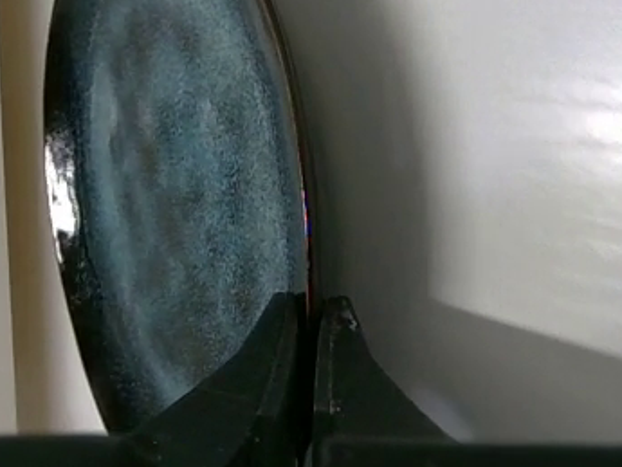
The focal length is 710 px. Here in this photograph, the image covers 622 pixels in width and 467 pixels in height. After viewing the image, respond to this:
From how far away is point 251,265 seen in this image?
17.2cm

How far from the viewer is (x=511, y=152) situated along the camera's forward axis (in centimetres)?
11.9

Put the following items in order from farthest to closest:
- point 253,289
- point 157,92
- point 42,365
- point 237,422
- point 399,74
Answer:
point 42,365 > point 157,92 > point 253,289 > point 399,74 > point 237,422

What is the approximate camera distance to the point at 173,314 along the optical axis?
211mm

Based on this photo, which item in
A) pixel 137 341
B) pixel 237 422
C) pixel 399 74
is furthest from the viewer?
pixel 137 341

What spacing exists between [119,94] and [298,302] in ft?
0.411

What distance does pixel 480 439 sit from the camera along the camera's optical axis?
12.9 centimetres

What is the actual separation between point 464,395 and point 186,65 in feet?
0.377

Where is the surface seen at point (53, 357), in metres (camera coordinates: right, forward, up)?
(-0.117, 0.326, -0.056)

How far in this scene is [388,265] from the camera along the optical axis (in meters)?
0.145

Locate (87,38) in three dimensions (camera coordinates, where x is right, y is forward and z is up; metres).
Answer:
(-0.074, 0.237, 0.065)

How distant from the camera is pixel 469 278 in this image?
128 millimetres

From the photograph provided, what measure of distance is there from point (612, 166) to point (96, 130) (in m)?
0.185

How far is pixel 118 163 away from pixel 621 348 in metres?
0.174

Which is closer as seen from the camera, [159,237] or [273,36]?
[273,36]

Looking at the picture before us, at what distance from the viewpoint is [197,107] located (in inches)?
7.43

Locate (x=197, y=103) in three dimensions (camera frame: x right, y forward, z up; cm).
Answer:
(-3.0, 18.9, 3.4)

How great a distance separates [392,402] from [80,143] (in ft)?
0.639

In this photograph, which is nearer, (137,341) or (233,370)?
(233,370)

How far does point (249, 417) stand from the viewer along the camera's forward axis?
84 mm

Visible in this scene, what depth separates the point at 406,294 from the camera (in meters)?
0.142

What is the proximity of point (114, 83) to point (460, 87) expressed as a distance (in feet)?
0.457

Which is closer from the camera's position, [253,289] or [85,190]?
[253,289]
